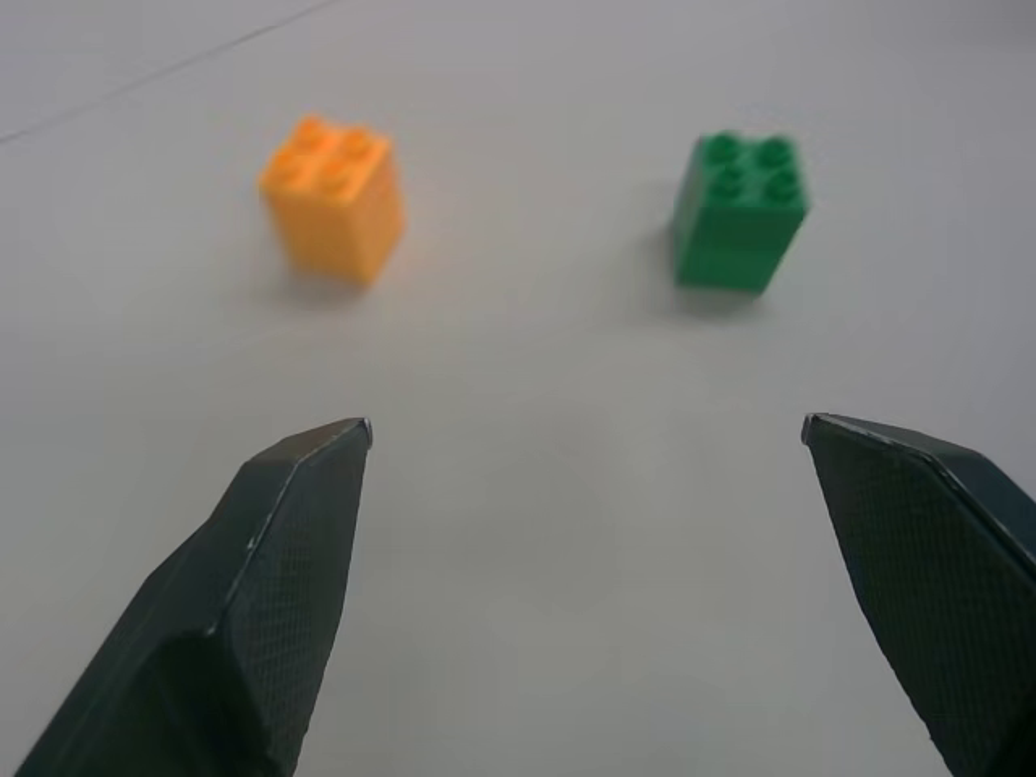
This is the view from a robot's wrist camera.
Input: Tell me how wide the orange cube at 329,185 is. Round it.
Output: about 4 cm
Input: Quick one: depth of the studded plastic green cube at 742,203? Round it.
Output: about 17 cm
